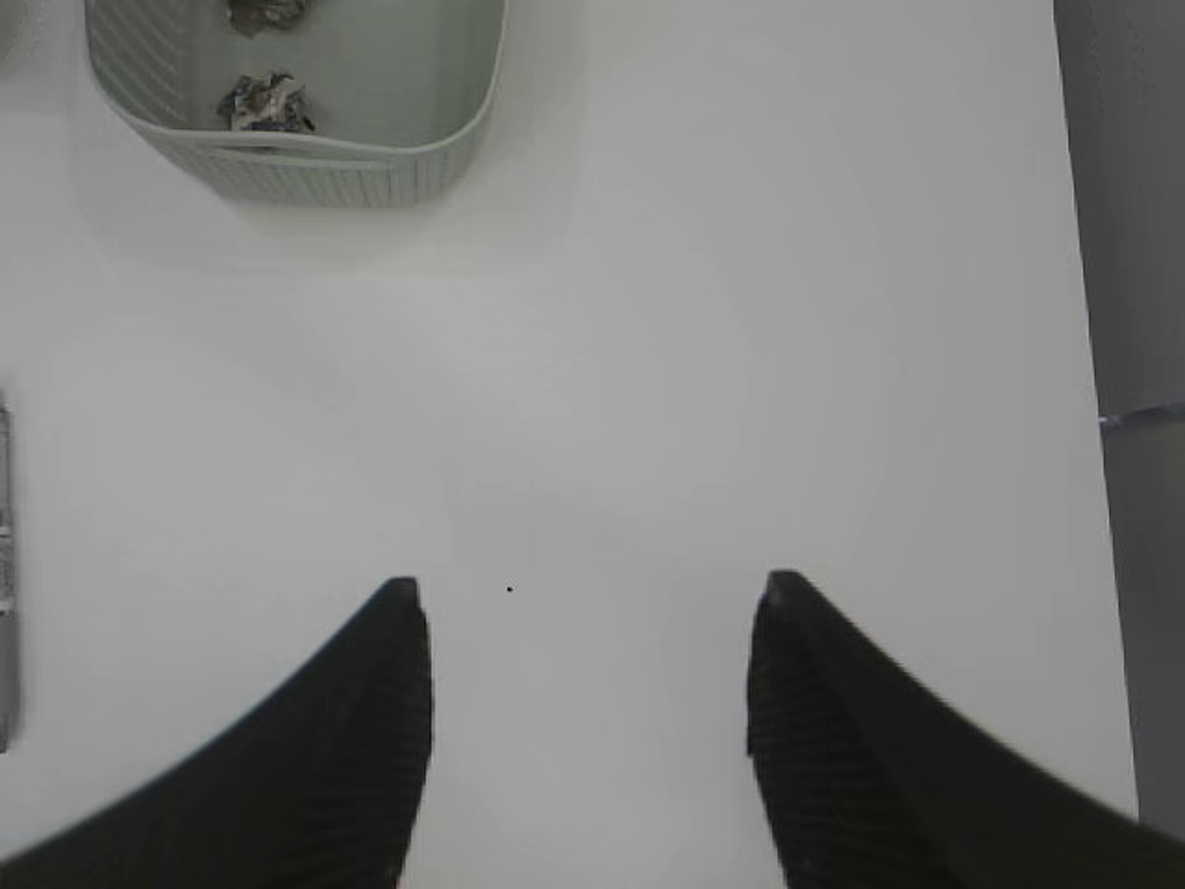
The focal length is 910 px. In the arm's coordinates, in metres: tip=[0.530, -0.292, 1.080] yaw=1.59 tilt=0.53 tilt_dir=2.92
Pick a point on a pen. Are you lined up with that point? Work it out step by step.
Pen: at (10, 686)
Going straight down, the gripper lands at: (485, 518)
Error right in the image ~ -0.193 m
Error up in the image ~ -0.065 m
Image right, in the arm's axes = (cos(yaw), sin(yaw)) = (cos(1.59), sin(1.59)) = (-0.019, 1.000)
Image up, in the arm's axes = (-sin(yaw), cos(yaw)) = (-1.000, -0.019)
Move = error right * image right + error up * image up = -0.193 * (-0.019, 1.000) + (-0.065) * (-1.000, -0.019) = (0.069, -0.192) m
New position = tip + move = (0.530, -0.292) + (0.069, -0.192) = (0.599, -0.484) m
Distance to move = sqrt(0.069**2 + (-0.192)**2) = 0.204 m
Lined up (within 0.02 m)? 0.204 >= 0.02, so no
